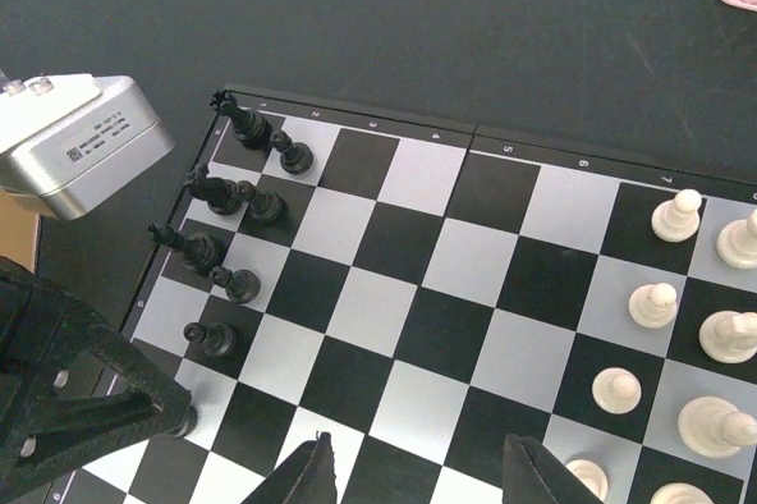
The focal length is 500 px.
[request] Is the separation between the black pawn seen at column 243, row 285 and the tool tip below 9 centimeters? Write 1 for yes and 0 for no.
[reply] 0
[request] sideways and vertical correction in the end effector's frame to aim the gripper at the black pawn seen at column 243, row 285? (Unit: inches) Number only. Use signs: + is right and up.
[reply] [-3.0, -0.8]
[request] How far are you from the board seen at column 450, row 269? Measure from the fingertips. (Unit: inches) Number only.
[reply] 4.7
